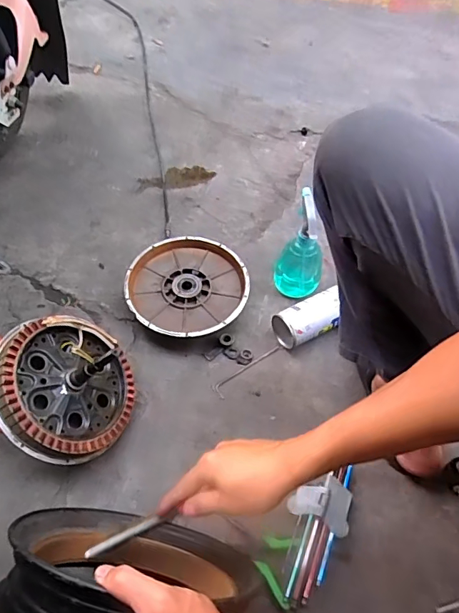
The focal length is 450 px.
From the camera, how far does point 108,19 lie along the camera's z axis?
137.7 centimetres

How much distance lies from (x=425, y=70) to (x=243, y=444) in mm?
1144

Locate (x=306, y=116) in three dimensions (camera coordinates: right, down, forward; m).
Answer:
(0.191, -0.477, 1.167)

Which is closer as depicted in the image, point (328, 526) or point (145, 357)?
point (328, 526)

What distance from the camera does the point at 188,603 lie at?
340 mm

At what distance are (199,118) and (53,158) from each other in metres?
0.379

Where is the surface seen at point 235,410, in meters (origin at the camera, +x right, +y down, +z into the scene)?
(0.009, 0.169, 0.728)

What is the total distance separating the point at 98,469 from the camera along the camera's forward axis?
2.171 feet

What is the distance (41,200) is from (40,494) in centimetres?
62.6

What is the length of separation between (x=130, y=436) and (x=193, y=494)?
10.23 inches

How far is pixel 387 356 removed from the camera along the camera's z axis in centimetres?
56.4

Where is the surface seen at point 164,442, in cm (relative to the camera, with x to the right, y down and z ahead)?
(-10.1, 21.1, 68.6)

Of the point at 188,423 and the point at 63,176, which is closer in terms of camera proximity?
the point at 188,423

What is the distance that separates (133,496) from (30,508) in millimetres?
150

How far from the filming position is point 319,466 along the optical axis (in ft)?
1.315

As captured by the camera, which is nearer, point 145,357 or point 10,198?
point 145,357

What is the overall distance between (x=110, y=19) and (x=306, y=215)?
1.067 meters

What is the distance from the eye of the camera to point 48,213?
95.7cm

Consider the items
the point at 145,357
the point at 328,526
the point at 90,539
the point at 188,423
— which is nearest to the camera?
the point at 90,539

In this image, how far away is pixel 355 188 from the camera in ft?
1.450

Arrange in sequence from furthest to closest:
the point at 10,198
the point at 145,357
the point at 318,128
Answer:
the point at 318,128
the point at 10,198
the point at 145,357

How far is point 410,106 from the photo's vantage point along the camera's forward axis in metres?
1.131

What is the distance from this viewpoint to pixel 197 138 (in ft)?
3.658
